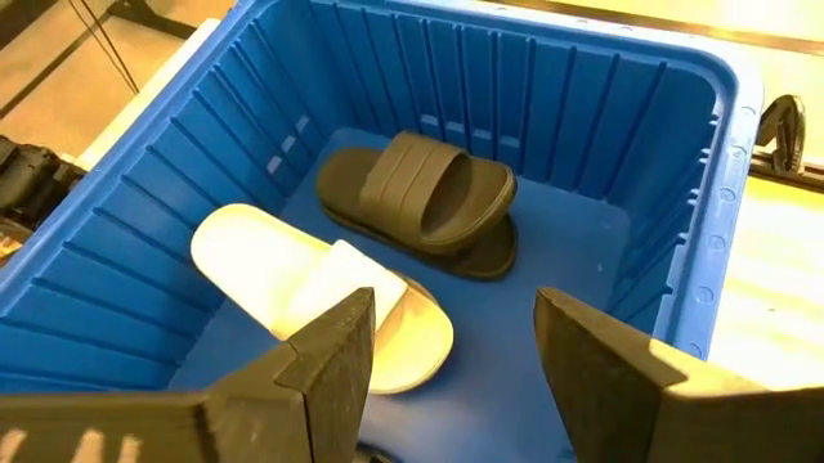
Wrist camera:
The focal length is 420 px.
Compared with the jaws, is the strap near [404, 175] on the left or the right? Left.
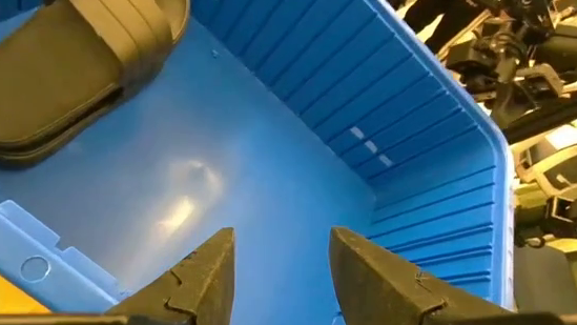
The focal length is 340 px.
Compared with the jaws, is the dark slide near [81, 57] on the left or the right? Left.
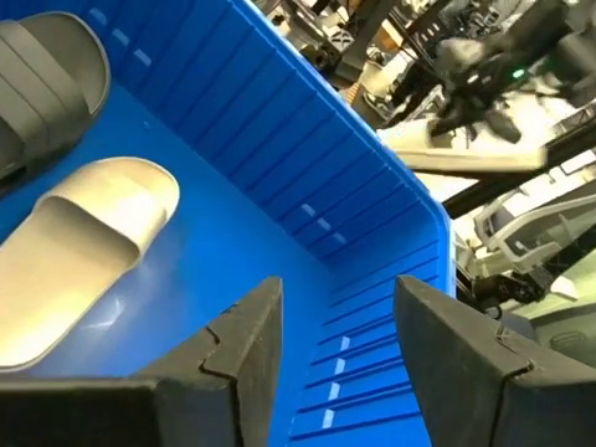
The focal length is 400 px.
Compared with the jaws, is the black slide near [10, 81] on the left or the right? Left.
